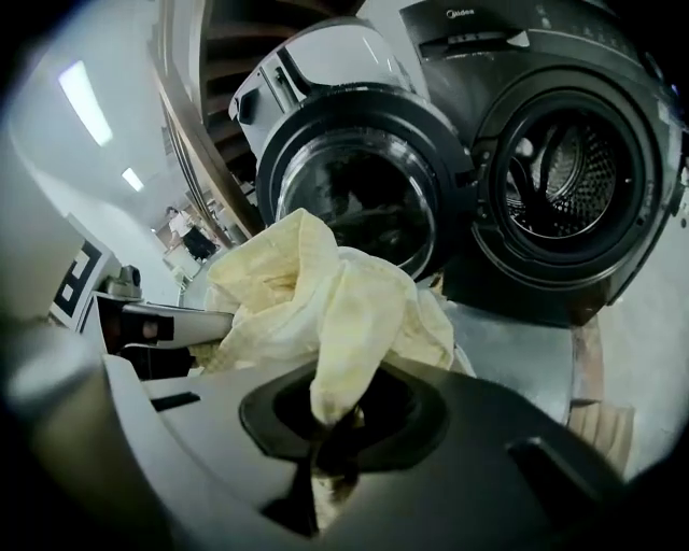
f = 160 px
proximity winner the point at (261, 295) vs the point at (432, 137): the point at (261, 295)
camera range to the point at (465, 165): 8.4 in
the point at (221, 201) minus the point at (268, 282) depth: 34.3 in
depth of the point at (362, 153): 7.7 in
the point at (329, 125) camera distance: 7.8 in
